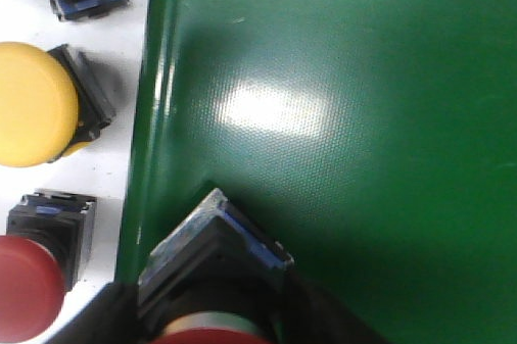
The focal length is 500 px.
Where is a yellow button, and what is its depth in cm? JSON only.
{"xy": [14, 95], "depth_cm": 15.3}
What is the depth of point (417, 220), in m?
0.171
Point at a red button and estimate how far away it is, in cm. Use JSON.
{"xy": [5, 284], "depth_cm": 16.5}
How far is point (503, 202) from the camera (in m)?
0.171
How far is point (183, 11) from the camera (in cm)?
15.5
